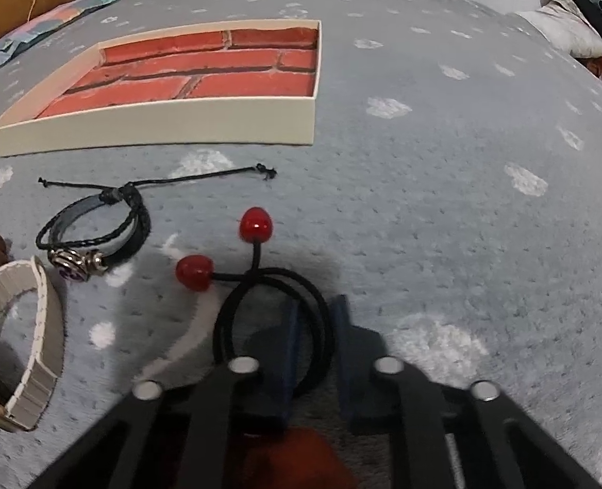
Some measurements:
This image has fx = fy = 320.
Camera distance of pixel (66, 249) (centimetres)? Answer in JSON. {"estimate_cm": 12.2}
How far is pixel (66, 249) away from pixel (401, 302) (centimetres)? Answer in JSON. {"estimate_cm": 15.5}
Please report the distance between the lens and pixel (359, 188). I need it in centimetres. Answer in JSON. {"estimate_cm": 17.1}
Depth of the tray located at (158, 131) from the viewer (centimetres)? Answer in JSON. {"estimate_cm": 19.3}
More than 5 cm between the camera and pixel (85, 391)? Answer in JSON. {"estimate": true}
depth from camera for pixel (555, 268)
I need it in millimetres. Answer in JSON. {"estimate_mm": 134}
